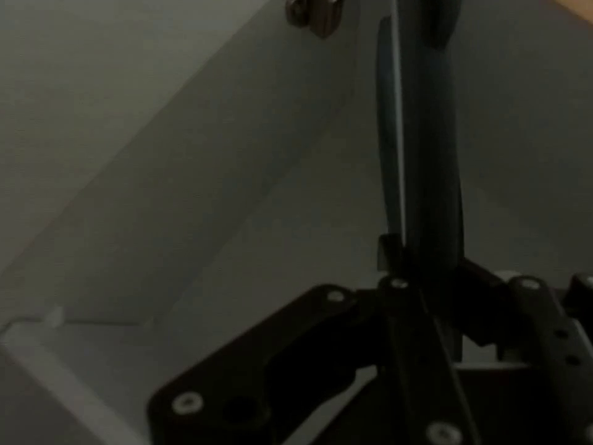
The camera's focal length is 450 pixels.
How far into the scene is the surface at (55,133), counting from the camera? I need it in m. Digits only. 0.229
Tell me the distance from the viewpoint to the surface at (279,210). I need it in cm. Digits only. 51.8
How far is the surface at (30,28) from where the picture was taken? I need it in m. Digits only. 0.189
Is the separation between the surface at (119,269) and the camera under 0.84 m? yep
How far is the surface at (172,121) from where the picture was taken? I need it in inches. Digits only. 11.4
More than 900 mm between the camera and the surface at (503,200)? nope
